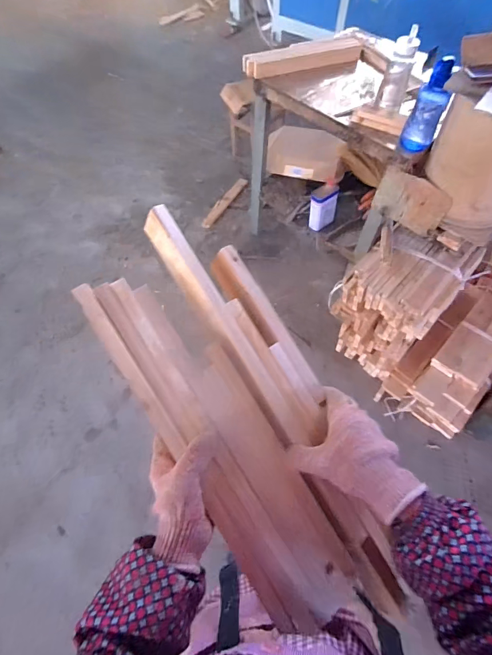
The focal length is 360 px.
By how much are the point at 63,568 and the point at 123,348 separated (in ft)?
3.90

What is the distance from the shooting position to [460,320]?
4.312 feet

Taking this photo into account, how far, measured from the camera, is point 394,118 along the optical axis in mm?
1093

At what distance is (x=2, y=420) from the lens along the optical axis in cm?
141.5

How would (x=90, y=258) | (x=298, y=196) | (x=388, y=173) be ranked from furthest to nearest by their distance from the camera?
1. (x=90, y=258)
2. (x=298, y=196)
3. (x=388, y=173)

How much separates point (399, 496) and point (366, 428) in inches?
2.88

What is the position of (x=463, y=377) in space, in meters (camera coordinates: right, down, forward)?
(0.738, 0.170, 1.218)

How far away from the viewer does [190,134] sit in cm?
228.7

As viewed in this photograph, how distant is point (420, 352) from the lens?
4.163 feet

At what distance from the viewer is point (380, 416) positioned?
145.0cm

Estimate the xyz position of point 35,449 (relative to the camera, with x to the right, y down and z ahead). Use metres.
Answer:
(-0.809, 0.470, 1.377)

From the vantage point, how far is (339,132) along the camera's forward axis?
1171mm

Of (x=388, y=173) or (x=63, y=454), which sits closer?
(x=388, y=173)

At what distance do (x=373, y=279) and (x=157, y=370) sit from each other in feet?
3.19

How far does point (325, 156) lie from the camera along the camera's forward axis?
155.1 centimetres

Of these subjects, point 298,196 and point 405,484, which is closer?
point 405,484

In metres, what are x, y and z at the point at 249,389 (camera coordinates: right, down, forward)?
(0.004, 0.074, 0.429)

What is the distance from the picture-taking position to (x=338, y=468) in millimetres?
384

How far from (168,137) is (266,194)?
101.8cm

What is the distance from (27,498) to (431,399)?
146.0 cm

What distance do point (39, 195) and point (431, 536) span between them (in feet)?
7.65

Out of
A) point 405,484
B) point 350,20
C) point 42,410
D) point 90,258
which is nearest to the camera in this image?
point 405,484

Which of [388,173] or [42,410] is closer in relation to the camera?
[388,173]
